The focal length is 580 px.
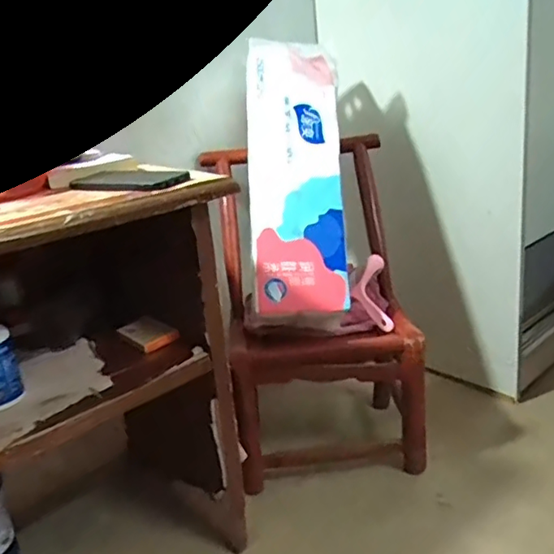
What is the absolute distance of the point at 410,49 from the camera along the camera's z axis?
1283 mm

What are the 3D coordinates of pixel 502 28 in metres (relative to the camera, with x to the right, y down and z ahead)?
(0.414, -0.457, 1.070)

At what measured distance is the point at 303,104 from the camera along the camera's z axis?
1.137 m

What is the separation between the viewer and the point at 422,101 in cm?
130.4

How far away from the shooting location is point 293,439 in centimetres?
140.1

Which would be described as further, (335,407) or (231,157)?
(335,407)

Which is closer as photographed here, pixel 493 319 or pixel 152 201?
pixel 152 201

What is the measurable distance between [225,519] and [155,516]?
0.652ft

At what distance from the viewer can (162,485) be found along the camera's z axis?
46.78 inches

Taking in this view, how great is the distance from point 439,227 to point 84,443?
0.900 metres

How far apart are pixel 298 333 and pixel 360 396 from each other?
1.388ft

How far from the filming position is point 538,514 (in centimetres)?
103.5

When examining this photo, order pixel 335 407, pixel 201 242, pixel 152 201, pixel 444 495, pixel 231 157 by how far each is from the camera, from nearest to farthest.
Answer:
pixel 152 201 → pixel 201 242 → pixel 444 495 → pixel 231 157 → pixel 335 407

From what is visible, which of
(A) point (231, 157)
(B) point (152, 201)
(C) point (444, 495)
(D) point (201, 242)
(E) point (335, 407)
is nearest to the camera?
(B) point (152, 201)

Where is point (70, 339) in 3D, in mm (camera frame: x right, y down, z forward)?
(-343, 103, 967)

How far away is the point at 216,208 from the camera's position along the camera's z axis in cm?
125.9

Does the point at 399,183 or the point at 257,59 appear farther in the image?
the point at 399,183

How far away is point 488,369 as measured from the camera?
1.382 metres

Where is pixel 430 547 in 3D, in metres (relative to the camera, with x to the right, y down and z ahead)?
(0.280, 0.491, 1.060)

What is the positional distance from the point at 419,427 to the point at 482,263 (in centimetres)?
38.4

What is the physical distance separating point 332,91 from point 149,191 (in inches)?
20.54

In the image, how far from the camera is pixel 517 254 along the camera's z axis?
1.211 m

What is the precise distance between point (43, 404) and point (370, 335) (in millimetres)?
610
